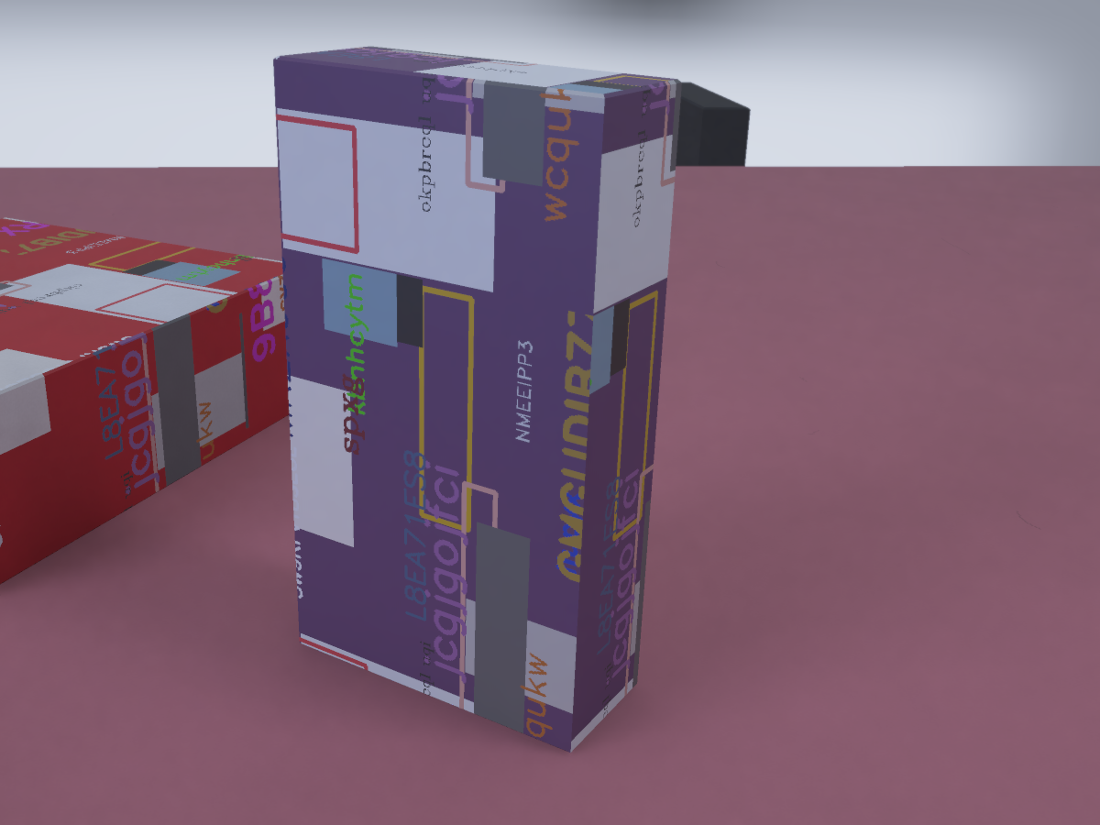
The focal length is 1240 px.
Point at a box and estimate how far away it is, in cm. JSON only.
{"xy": [475, 370], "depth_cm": 30.2}
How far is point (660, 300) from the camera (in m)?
0.309
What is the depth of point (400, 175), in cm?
29.5
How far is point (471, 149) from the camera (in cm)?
28.3
